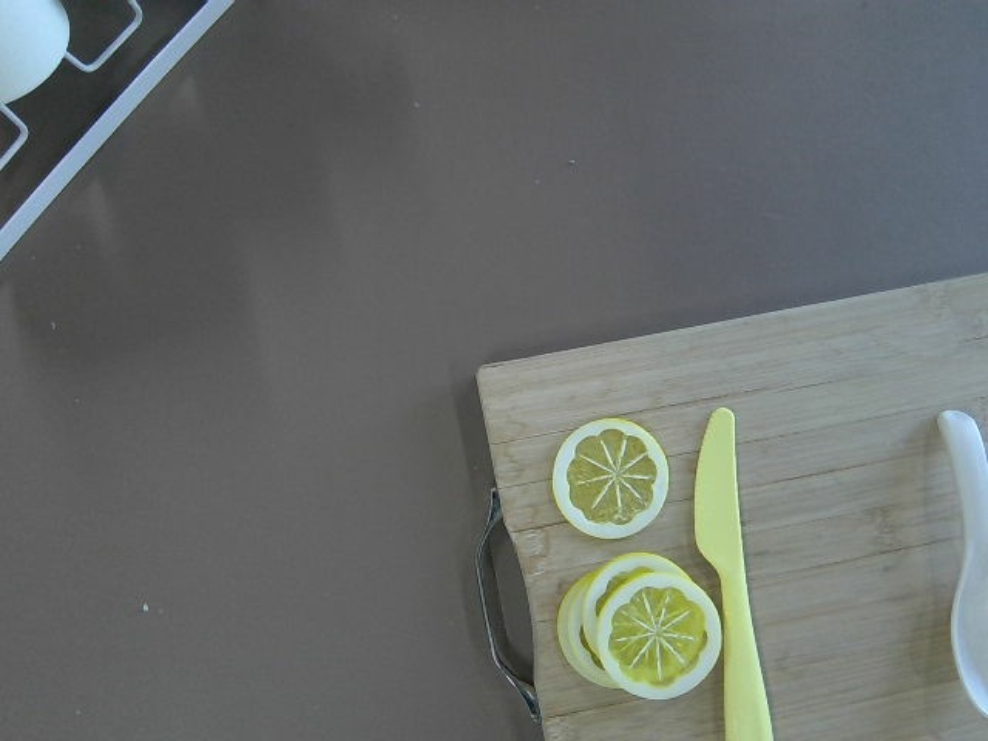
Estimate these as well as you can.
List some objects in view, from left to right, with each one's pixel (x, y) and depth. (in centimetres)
- white cup: [34, 34]; 29.9 cm
- metal dish rack: [42, 189]; 37.7 cm
- lemon slice: [571, 639]; 34.4 cm
- lemon slice: [610, 476]; 35.7 cm
- lemon slice: [615, 573]; 34.4 cm
- lemon slice: [659, 633]; 33.8 cm
- yellow plastic knife: [717, 508]; 35.8 cm
- wooden cutting board: [851, 508]; 36.5 cm

